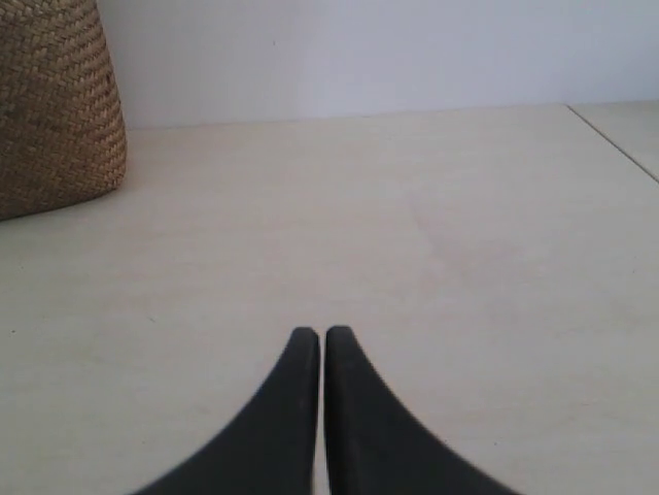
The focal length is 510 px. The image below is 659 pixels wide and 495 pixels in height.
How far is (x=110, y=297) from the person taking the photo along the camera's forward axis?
398mm

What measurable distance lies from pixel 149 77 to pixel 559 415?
0.56 meters

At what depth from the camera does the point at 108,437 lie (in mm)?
298

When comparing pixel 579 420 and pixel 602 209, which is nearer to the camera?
pixel 579 420

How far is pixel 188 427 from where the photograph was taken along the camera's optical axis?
0.990ft

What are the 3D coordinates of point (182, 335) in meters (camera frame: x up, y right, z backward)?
(-0.080, -0.103, -0.362)

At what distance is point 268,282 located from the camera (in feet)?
1.33

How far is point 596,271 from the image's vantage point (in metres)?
0.40

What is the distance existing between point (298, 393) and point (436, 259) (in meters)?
0.35

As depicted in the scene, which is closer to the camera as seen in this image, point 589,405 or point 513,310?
point 589,405

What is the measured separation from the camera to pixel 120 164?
20.54 inches

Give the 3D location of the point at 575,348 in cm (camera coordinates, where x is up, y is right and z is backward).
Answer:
(-8.3, 16.4, -34.0)

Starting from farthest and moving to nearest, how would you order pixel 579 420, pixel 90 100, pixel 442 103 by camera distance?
pixel 442 103 → pixel 90 100 → pixel 579 420

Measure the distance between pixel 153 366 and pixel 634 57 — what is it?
0.67m

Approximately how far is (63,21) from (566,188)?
484 mm

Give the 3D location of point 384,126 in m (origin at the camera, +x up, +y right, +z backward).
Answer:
(0.123, 0.073, -0.649)

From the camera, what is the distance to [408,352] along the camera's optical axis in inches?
13.46

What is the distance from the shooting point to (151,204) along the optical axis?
0.51 m

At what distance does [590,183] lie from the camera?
0.51 m

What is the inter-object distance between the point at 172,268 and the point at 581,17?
551 mm

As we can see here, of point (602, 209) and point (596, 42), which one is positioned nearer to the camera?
point (602, 209)

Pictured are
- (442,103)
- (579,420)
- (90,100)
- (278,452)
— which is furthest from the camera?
(442,103)

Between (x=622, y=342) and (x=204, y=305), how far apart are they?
11.60 inches
